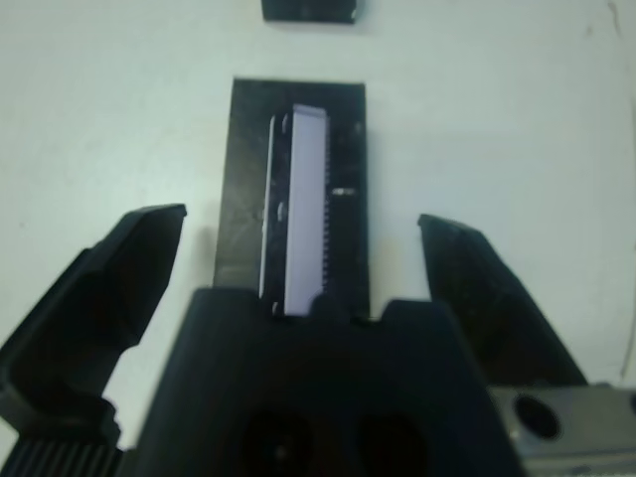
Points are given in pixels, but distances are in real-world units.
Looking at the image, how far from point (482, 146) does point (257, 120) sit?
0.11 metres

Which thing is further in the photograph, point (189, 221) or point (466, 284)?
point (189, 221)

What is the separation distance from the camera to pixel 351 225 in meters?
0.12

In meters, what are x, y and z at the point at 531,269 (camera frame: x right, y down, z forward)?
(0.106, 0.014, 0.135)

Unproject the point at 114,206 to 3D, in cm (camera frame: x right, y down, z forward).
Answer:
(-8.9, -1.6, 13.8)

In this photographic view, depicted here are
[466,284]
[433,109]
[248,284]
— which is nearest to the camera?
[466,284]

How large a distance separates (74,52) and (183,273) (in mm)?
140

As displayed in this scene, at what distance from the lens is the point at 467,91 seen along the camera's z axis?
15.4cm

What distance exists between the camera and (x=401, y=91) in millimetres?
154

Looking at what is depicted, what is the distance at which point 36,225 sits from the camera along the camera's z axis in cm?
13.6

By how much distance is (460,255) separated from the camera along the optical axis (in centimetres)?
9.1

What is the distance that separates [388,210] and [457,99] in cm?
7.3

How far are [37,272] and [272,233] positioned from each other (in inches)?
4.40

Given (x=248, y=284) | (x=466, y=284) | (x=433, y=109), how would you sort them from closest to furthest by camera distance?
(x=466, y=284), (x=248, y=284), (x=433, y=109)

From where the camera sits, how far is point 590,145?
0.15 metres

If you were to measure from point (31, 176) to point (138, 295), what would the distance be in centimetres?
11.1

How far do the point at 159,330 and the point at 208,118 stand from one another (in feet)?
0.34

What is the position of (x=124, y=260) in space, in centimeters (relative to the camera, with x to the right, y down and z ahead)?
(-5.0, 0.6, 8.1)

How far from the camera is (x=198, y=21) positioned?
0.16 metres

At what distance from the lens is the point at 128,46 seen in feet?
0.51

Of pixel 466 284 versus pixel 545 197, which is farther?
pixel 545 197

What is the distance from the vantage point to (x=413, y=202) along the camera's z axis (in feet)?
0.46

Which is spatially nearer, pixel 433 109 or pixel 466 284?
pixel 466 284
